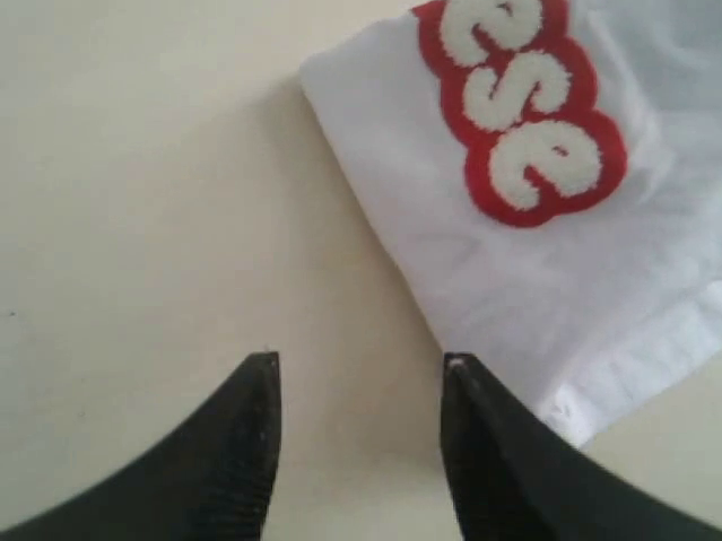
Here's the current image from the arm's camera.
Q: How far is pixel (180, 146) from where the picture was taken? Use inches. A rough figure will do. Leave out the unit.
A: 12
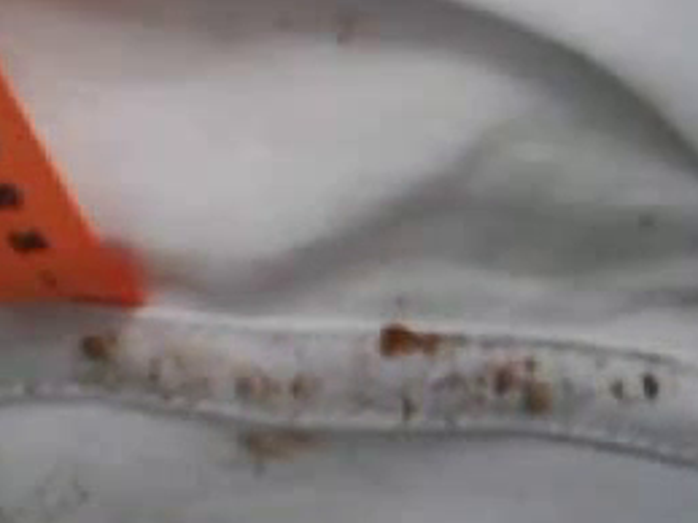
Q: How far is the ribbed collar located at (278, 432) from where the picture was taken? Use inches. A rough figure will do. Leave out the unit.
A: 5
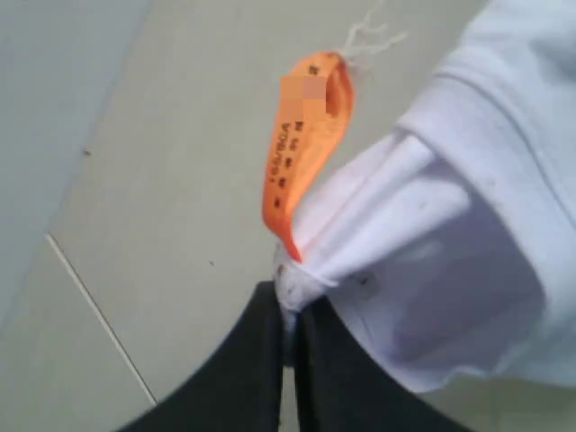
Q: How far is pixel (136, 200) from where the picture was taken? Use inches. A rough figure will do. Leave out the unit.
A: 18
